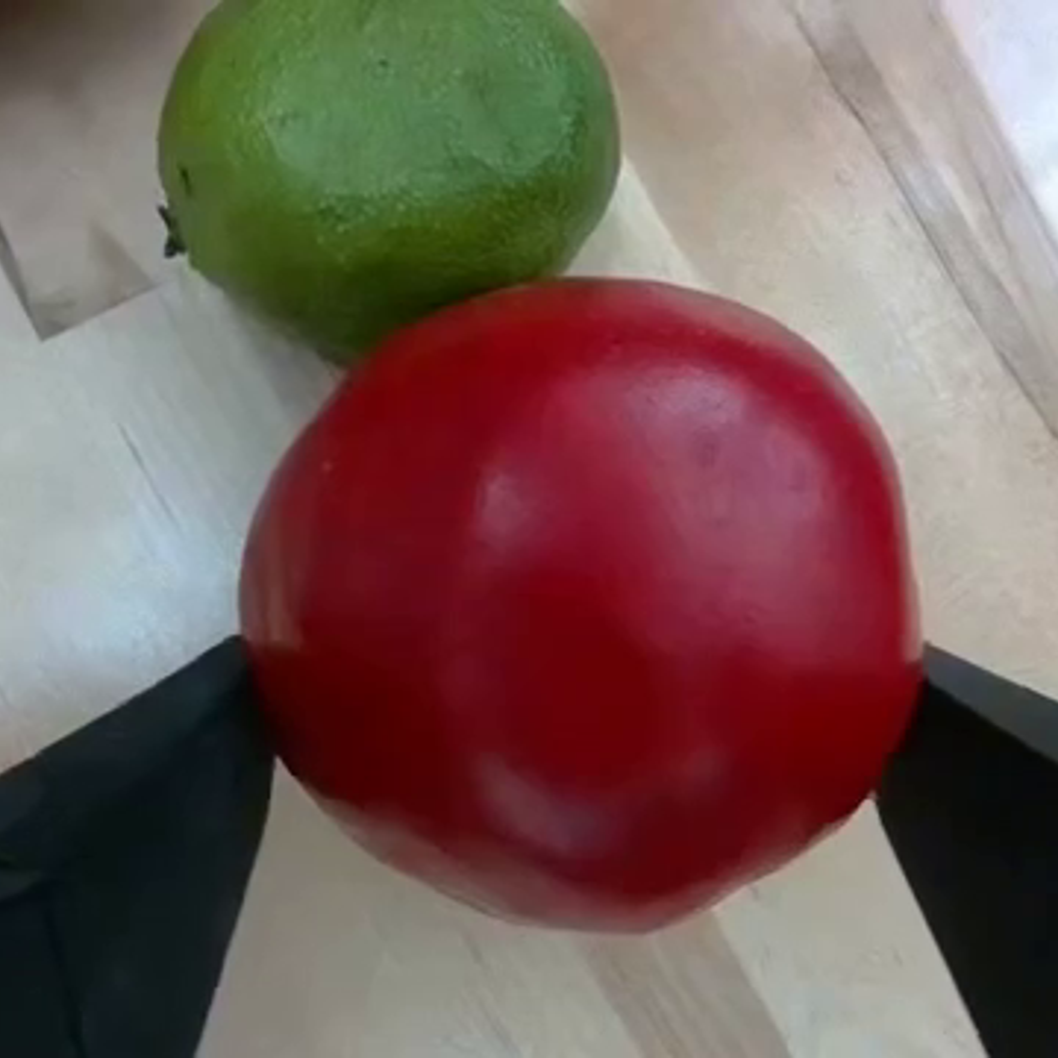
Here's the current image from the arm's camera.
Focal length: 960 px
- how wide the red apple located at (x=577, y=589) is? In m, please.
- 0.063 metres
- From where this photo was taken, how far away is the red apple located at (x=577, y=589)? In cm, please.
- 7.7 centimetres
